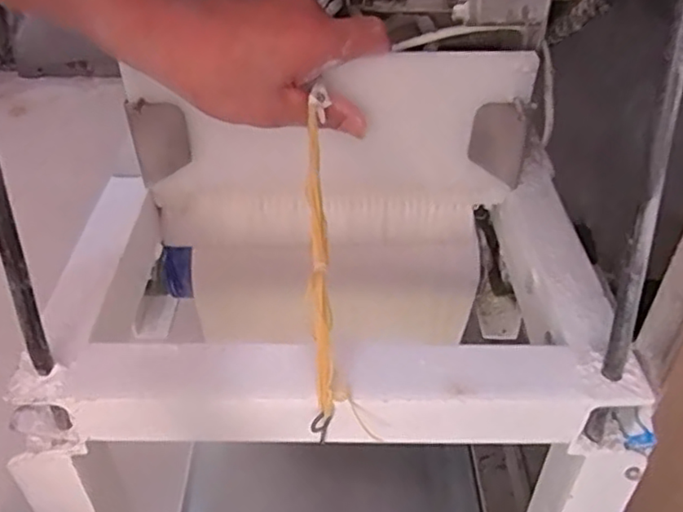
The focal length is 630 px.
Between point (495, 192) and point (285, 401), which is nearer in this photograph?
point (285, 401)

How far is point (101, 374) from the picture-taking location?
1.100 ft

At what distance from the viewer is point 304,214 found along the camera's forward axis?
499mm

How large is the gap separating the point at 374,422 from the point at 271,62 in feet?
0.684

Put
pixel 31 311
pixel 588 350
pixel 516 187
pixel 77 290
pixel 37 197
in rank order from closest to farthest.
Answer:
1. pixel 31 311
2. pixel 588 350
3. pixel 77 290
4. pixel 516 187
5. pixel 37 197

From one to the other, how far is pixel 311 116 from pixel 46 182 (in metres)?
1.963

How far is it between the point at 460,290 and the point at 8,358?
1.943 metres

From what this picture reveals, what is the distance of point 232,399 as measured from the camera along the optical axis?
0.326m

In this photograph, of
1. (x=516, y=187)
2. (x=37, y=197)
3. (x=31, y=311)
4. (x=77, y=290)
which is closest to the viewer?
(x=31, y=311)

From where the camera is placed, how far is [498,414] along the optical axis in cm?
33.2

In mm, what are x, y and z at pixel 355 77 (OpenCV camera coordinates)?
(9, -116, 414)

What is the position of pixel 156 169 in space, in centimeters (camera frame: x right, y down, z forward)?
(-13.1, -6.1, 44.8)

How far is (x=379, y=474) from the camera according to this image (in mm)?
600

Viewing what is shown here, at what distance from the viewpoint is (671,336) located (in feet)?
1.060

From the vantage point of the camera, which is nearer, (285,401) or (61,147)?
(285,401)

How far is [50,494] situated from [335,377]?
0.193 meters

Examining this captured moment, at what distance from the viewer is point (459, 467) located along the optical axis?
23.74 inches

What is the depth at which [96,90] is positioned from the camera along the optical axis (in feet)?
6.998

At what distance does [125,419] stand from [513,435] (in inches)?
8.22

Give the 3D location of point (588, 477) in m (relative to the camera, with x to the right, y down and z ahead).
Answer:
(0.149, 0.133, 0.380)

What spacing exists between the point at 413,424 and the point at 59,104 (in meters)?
2.132

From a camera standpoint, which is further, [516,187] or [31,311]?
[516,187]

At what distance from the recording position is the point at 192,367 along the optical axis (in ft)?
1.113
